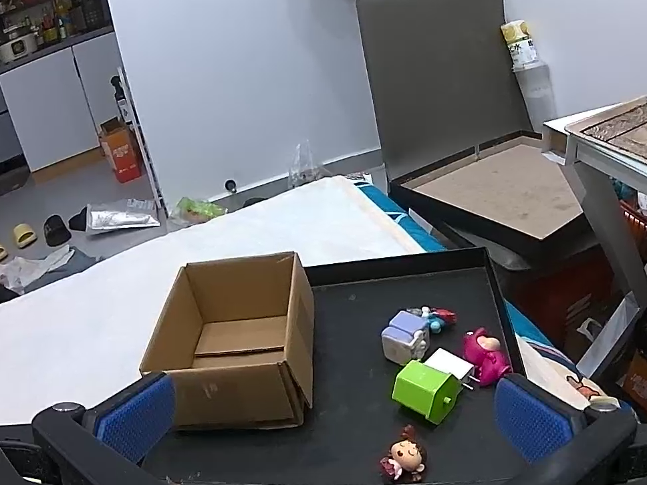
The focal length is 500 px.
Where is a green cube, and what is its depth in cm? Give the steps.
Pixel: (425, 389)
Opposite edges: (413, 410), (437, 370)
Size in pixels = sqrt((437 - 413)**2 + (410 - 370)**2) = 47 px
Real size ~ 4.6 cm
Depth = focal length * real size / size in pixels = 500 * 4.6 / 47 = 48.9 cm
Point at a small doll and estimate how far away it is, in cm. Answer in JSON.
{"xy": [403, 465], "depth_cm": 42.5}
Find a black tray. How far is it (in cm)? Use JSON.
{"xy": [325, 459], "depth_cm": 46.9}
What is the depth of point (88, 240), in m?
1.94
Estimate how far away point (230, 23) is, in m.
1.60
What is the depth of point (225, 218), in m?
0.94
